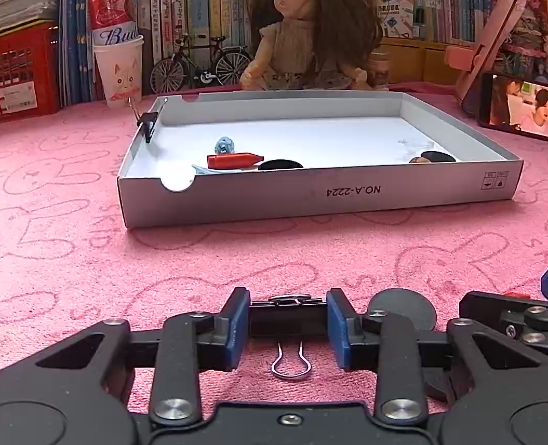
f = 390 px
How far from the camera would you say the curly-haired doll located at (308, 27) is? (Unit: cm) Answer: 50.0 centimetres
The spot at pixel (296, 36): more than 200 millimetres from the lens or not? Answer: Yes
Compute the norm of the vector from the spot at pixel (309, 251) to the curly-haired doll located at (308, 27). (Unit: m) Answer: 0.404 metres
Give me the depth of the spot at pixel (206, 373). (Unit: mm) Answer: 151 millimetres
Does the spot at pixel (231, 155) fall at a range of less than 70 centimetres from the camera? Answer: Yes
